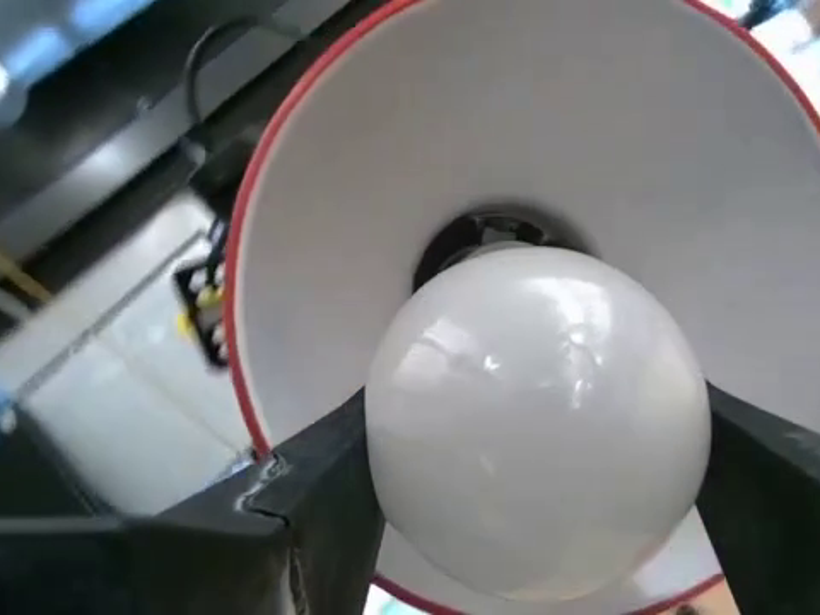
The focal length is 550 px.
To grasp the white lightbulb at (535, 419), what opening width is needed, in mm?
About 54 mm.
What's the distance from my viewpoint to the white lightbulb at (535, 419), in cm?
About 7.9 cm.
